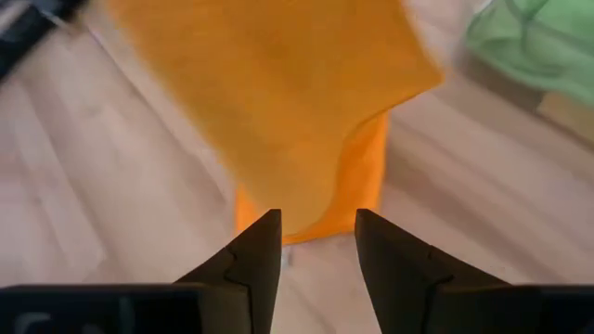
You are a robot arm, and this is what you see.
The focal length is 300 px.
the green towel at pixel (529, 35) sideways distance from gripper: Right: 6 inches.
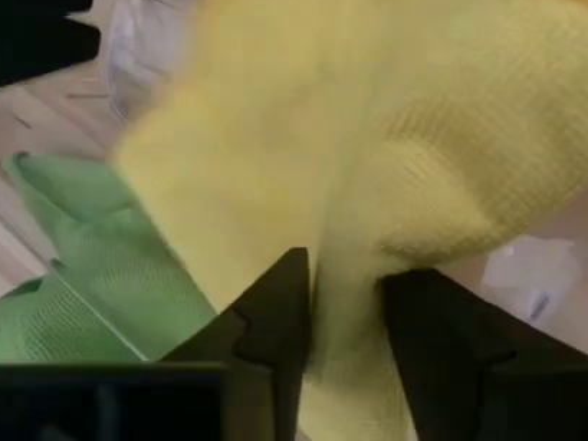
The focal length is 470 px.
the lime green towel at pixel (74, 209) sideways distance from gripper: Left: 5 inches.
